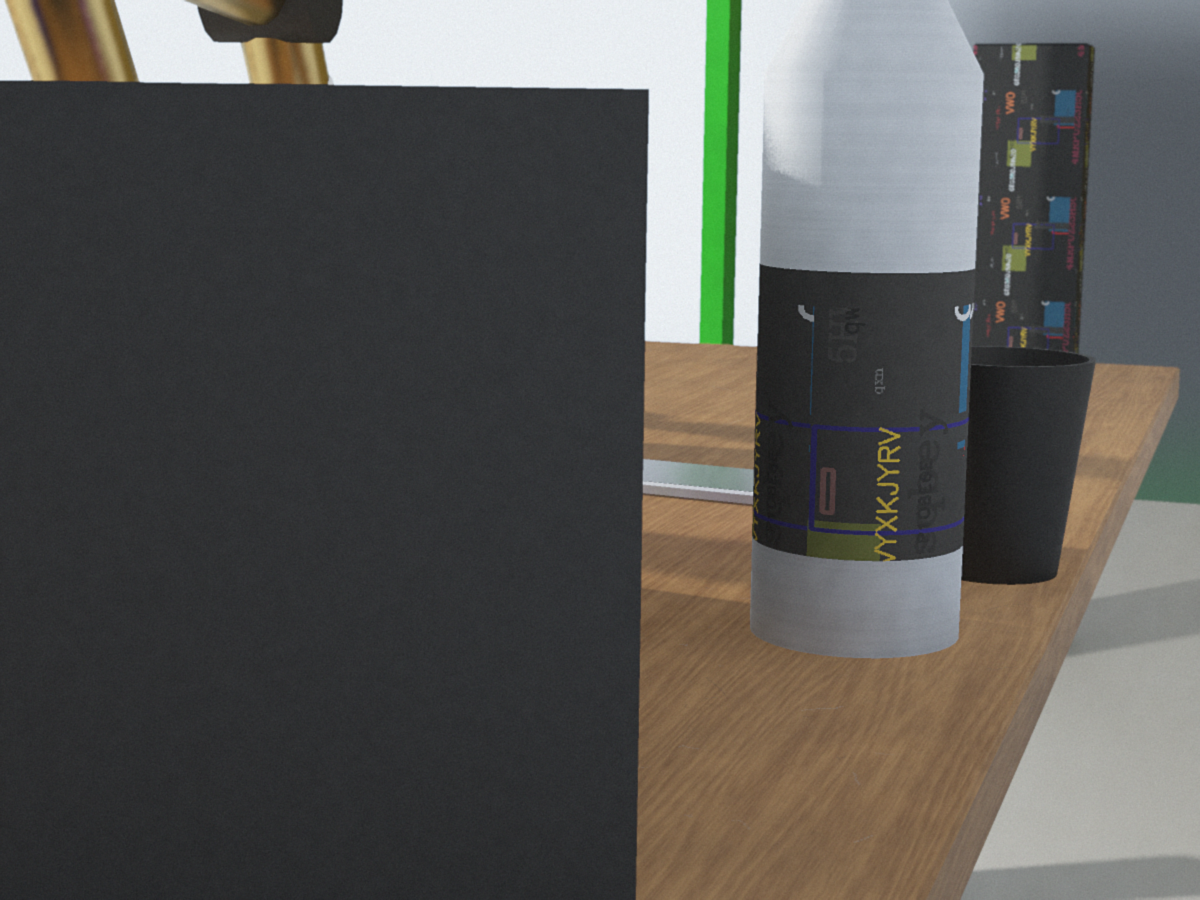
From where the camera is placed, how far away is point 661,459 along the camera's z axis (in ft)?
4.101

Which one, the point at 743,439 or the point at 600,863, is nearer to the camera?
the point at 600,863

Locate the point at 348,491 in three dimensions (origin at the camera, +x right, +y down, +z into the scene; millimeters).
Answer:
(-66, 11, 517)

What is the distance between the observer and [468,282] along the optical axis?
0.509 metres

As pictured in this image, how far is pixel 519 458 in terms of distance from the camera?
517 millimetres

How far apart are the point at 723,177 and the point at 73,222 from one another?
2619 mm

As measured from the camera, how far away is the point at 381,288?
20.02 inches

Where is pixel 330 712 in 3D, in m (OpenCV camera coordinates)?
(-0.073, 0.071, 0.527)

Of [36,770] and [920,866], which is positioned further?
[920,866]

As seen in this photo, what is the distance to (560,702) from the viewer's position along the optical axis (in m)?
0.528

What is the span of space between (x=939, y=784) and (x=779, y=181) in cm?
26.1

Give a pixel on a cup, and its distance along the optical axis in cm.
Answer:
[1021, 460], 90.1 cm

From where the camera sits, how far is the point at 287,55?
1.331 metres

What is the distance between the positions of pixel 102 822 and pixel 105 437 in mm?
106

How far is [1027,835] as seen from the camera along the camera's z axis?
2700 millimetres

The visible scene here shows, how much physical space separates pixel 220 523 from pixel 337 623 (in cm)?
4.1

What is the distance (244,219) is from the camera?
0.505 meters
